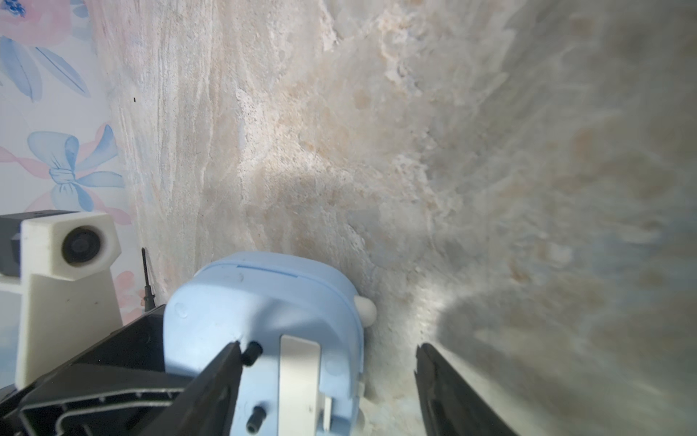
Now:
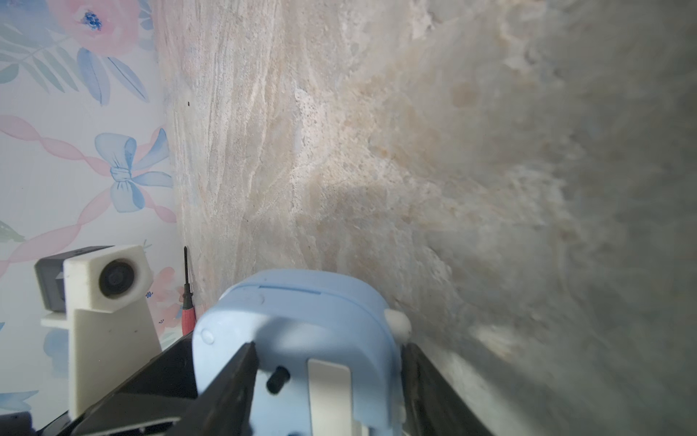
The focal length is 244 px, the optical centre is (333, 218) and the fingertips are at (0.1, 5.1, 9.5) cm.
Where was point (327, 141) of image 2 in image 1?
[266, 138]
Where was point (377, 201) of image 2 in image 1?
[309, 188]
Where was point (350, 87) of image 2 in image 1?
[281, 89]
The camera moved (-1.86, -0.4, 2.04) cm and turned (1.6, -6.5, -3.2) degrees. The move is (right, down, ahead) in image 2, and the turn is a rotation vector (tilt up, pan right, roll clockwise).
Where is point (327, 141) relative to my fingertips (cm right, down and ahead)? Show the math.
Match in image 1: (266, 138)
Lens distortion: small
With the camera's turn undone = (266, 138) rotated by (-1.6, 6.5, 3.2) degrees = (300, 144)
Disparity in x = 300 - 327 = -27 px
Pixels from centre = 300 - 333 = -33 px
Depth = (focal length * move right - pixels from centre * move ahead) / disparity = (244 * (-1.86) - (-33) * 2.04) / (-27) = (-453.84 - (-67.32)) / (-27) = -386.52 / (-27) = 14.3 cm
Right of the camera ~ -0.4 cm
Down from the camera ~ -4.2 cm
Offset = (right, down, depth) - fingertips = (-0.4, -4.2, 14.3) - (0.1, 5.1, 9.5) = (-0.5, -9.3, 4.8) cm
Between the fingers? no
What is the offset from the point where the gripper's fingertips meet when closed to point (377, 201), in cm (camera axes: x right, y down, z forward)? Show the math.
Match in image 1: (309, 188)
Lens distortion: small
With the camera's turn undone = (309, 188) rotated by (-1.6, 6.5, 3.2) degrees = (338, 195)
Disparity in x = 338 - 377 = -39 px
Pixels from centre = 338 - 333 = 5 px
Depth = (focal length * move right - pixels from centre * move ahead) / disparity = (244 * (-1.86) - 5 * 2.04) / (-39) = (-453.84 - 10.2) / (-39) = -464.04 / (-39) = 11.9 cm
Right of the camera = (x - centre x) * depth / focal length = (377 - 333) * 11.9 / 244 = 2.1 cm
Down from the camera = (y - centre y) * depth / focal length = (201 - 218) * 11.9 / 244 = -0.8 cm
Offset = (right, down, depth) - fingertips = (2.1, -0.8, 11.9) - (0.1, 5.1, 9.5) = (2.0, -5.9, 2.4) cm
Between the fingers? no
